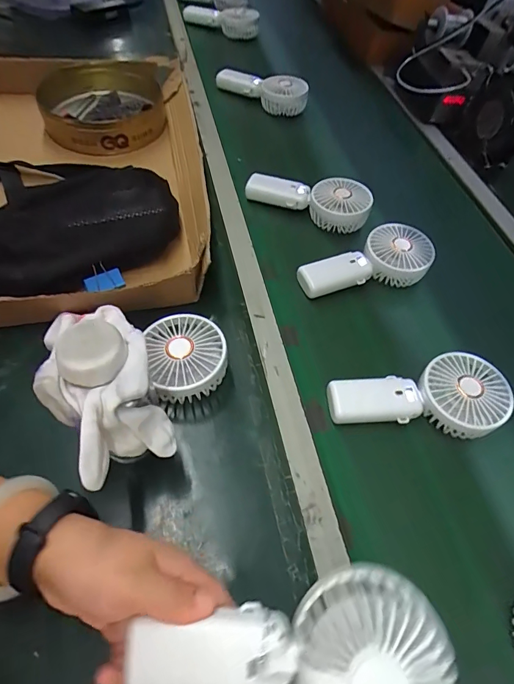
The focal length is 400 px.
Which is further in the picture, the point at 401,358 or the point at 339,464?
the point at 401,358

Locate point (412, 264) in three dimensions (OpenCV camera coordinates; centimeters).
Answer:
(20.2, -10.1, 51.1)

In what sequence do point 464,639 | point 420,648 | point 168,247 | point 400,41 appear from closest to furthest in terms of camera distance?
point 420,648
point 464,639
point 168,247
point 400,41

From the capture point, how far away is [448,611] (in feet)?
1.13

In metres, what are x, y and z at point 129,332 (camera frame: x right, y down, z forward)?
(-0.092, -0.007, 0.285)

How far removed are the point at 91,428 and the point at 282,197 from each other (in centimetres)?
43.9

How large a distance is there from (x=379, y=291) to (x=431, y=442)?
21.4cm

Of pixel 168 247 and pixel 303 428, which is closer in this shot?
pixel 303 428

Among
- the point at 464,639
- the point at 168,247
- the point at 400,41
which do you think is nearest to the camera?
the point at 464,639

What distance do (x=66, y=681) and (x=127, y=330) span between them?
252mm

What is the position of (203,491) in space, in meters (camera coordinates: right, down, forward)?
(-0.048, 0.134, 0.354)

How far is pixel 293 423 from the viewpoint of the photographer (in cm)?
40.5

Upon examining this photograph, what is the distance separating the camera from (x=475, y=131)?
0.74 metres

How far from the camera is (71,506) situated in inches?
10.40

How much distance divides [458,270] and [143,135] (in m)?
0.51

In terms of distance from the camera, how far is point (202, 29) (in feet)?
3.20

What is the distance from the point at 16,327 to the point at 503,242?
66.6 cm

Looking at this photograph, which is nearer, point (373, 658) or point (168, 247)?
point (373, 658)

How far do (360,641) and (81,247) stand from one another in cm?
40.9

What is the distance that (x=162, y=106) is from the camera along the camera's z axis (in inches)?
27.14

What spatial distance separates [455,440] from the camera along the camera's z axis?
0.42 metres

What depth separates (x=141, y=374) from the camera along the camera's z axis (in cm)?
26.1

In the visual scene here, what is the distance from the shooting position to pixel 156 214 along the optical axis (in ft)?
1.57
